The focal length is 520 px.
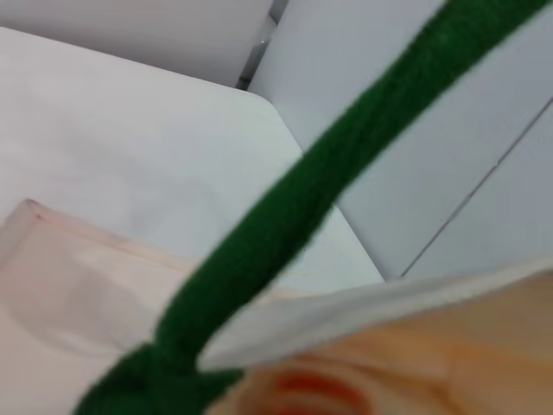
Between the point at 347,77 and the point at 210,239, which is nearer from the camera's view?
the point at 210,239

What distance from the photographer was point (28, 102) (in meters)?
0.44

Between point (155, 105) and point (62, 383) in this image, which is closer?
point (62, 383)

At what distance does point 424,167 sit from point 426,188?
20 mm

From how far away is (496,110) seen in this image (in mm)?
415

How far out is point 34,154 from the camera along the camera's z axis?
39.6cm

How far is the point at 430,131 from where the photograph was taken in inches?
18.39

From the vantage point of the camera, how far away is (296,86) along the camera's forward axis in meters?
0.65

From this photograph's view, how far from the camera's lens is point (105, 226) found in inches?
14.88

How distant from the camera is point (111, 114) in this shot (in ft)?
1.58

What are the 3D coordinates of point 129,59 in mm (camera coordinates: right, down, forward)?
(-184, -180, 633)

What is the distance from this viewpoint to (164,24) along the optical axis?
2.047 ft

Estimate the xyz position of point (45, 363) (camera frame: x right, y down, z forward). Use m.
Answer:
(-0.128, 0.084, 0.287)

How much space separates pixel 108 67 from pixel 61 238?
0.840 ft

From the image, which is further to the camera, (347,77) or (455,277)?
(347,77)

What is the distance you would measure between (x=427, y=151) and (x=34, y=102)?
34.0 cm

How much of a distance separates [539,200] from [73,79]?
16.40 inches
